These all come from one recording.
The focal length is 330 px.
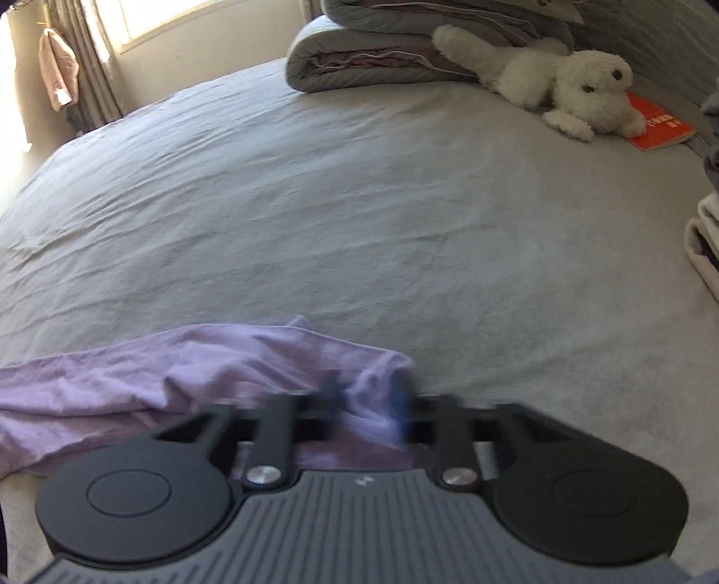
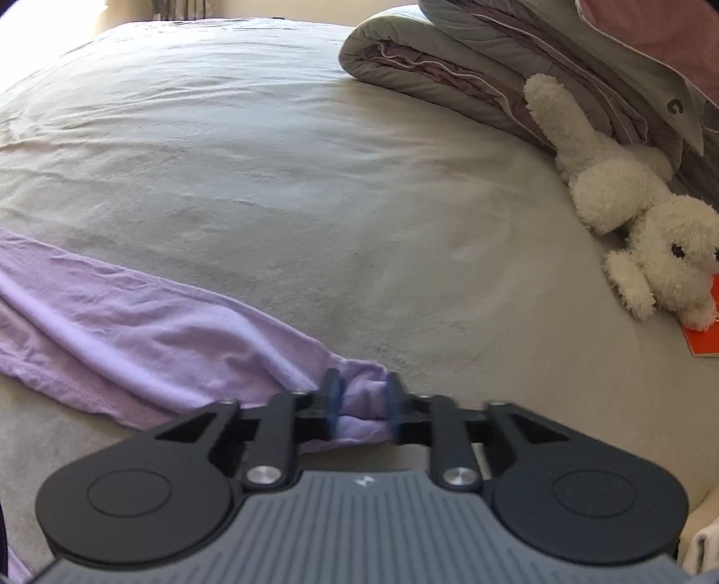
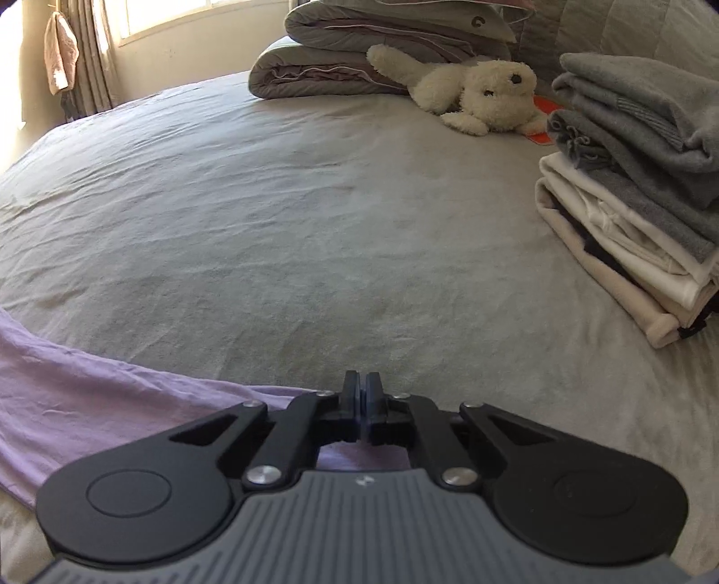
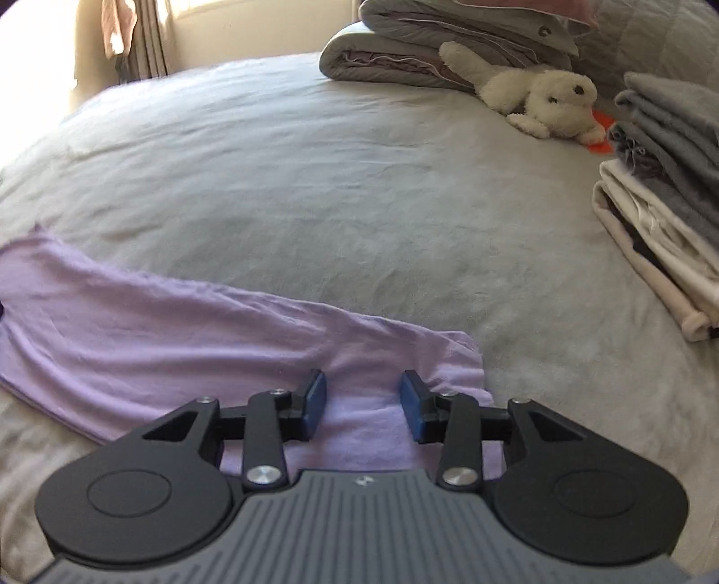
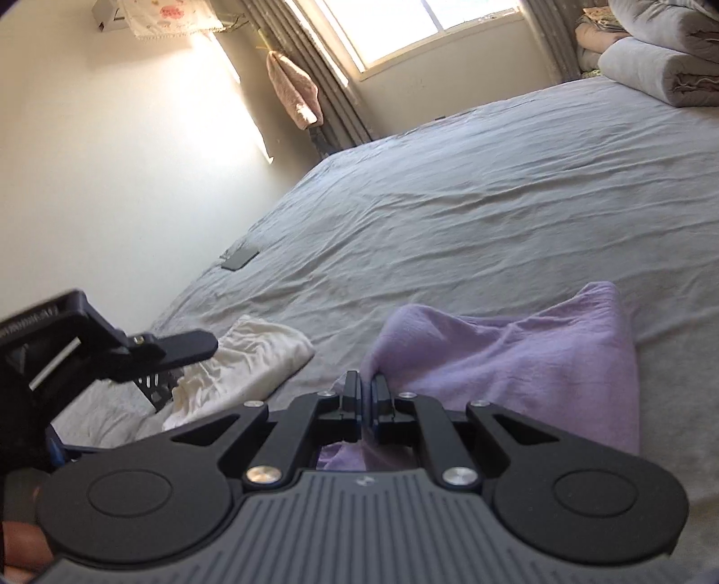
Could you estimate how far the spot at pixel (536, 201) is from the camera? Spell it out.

Three hundred seventy millimetres.

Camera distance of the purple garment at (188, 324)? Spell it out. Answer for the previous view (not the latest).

One hundred seventy-two millimetres.

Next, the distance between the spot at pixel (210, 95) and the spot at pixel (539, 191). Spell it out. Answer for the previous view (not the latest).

Seven hundred forty-four millimetres.

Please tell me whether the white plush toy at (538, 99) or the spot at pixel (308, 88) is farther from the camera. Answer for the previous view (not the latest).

The spot at pixel (308, 88).

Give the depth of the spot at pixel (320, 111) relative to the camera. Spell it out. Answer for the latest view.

Two thousand one hundred seventy-six millimetres.

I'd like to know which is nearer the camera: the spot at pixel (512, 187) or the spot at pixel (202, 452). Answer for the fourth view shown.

The spot at pixel (202, 452).

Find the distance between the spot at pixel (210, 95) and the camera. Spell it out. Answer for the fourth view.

Six hundred thirty-four millimetres.

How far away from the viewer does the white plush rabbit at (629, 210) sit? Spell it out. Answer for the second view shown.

Two hundred fifty millimetres.

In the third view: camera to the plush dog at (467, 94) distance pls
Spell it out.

Four hundred thirty-five millimetres.

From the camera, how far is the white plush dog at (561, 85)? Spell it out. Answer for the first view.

Three hundred twenty-one millimetres.

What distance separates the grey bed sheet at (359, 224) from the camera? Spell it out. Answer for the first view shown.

Two hundred fifty-one millimetres.

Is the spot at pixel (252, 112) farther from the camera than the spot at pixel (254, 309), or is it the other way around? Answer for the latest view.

The spot at pixel (252, 112).

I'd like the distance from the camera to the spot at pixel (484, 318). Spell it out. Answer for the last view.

Two hundred fifty-nine millimetres.

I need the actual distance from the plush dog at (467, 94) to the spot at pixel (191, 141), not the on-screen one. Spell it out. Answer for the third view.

Four hundred fifty-nine millimetres.

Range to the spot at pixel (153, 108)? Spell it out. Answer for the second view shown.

Three hundred fourteen millimetres.

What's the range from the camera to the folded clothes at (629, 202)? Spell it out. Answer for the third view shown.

One hundred seventy-nine millimetres.

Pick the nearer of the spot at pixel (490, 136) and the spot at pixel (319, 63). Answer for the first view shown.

The spot at pixel (490, 136).

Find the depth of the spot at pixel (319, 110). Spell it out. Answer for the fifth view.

Two thousand one hundred sixty-seven millimetres.

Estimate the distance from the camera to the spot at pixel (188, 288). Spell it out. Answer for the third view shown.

Two hundred seventeen millimetres.

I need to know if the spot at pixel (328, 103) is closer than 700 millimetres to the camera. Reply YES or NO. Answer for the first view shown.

YES.

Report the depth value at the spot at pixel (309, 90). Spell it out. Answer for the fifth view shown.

Two thousand eighty-five millimetres.

